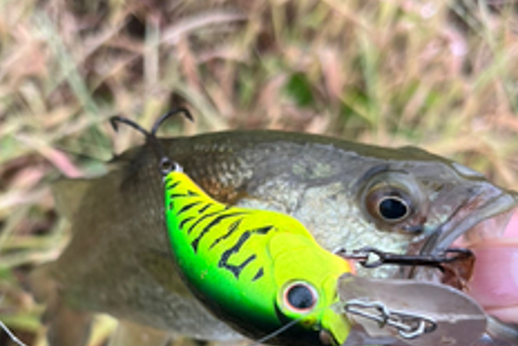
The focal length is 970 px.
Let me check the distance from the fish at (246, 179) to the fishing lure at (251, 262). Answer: 4.1cm
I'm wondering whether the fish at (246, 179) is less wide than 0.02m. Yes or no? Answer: no
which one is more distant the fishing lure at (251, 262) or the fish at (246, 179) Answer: the fish
